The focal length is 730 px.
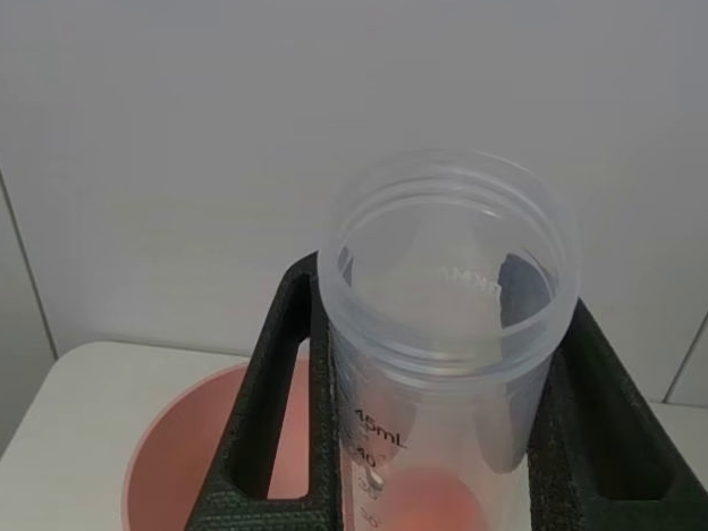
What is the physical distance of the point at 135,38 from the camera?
345mm

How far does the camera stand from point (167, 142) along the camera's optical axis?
380 millimetres

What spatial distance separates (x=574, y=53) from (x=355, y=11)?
0.099 meters

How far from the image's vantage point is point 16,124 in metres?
0.382

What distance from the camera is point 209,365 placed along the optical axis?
18.29 inches

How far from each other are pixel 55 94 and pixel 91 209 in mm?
70

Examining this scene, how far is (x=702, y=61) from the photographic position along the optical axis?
1.060 feet

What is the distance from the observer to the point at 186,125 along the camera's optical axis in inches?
14.64

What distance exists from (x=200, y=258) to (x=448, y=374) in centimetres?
35.4

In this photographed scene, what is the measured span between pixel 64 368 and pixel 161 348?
0.061m

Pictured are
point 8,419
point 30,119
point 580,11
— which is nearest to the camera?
point 580,11

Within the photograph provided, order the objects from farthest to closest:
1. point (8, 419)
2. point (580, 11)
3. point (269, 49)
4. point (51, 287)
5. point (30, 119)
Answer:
point (8, 419), point (51, 287), point (30, 119), point (269, 49), point (580, 11)

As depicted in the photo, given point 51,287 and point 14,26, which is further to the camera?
point 51,287

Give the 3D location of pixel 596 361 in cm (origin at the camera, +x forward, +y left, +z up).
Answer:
(9.6, -3.2, -1.3)

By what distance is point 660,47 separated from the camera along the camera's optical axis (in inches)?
12.64

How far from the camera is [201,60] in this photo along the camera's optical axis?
34.9 cm

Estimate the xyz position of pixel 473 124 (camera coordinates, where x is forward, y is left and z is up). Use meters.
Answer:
(0.354, -0.057, 0.067)

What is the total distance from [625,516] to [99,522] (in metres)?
0.370

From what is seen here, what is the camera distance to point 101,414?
434 millimetres

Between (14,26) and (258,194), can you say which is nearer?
(14,26)

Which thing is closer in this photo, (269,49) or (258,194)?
(269,49)

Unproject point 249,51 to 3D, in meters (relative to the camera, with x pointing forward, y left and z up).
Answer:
(0.343, 0.049, 0.099)

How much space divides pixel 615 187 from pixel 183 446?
249 millimetres
